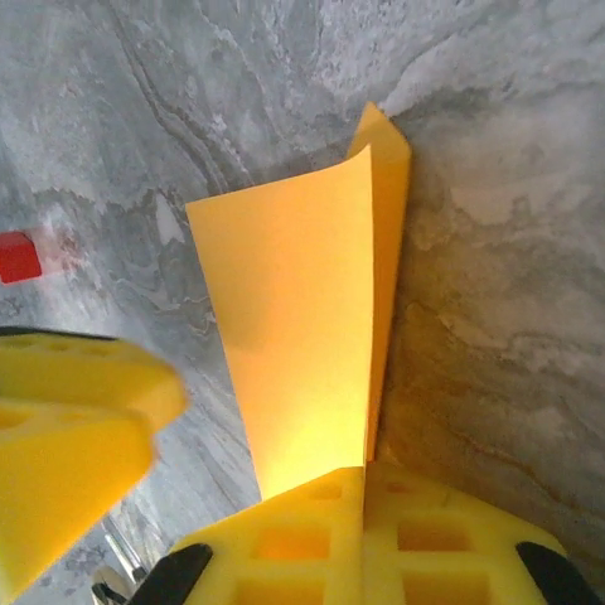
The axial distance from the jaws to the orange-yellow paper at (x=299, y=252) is 1.2 inches.
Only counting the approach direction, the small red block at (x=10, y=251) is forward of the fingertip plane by 12.4 inches.
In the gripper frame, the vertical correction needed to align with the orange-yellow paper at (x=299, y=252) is 1.4 inches up.
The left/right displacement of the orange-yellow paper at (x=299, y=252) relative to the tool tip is 0.5 inches left.
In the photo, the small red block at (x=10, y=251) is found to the left of the gripper.
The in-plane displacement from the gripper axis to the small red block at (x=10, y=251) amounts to 11.3 inches left and 2.4 inches down.
